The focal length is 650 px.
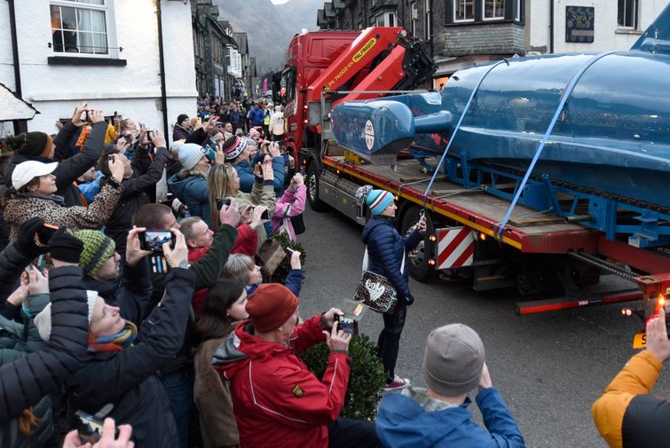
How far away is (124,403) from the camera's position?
8.92ft

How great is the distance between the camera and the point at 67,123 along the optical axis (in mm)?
8511

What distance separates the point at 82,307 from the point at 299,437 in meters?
1.20

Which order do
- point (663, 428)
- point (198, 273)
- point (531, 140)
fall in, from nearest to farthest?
point (663, 428), point (198, 273), point (531, 140)

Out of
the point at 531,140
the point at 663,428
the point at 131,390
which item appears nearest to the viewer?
the point at 663,428

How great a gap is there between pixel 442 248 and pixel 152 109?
32.0ft

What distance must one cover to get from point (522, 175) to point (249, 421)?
4.96m

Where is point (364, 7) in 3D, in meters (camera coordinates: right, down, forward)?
(1.80, -12.72, 37.79)

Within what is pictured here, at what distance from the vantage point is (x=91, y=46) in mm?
13828

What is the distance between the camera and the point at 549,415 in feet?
16.3

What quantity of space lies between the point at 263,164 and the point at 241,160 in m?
1.61

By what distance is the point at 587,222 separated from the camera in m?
6.07

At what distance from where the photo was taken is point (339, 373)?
10.2 ft

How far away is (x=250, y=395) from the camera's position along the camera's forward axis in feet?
9.90

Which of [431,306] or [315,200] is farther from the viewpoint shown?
[315,200]

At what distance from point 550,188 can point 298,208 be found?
284 cm

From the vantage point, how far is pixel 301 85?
1352 cm

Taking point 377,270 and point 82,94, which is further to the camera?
point 82,94

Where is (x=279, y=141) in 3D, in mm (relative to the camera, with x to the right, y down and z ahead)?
(-1177, -1805, 14214)

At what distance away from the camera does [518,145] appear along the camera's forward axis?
22.0 feet

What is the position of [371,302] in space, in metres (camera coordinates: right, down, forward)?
(0.30, 0.61, 5.12)

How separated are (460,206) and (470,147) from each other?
3.63 feet

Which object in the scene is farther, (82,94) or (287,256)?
(82,94)
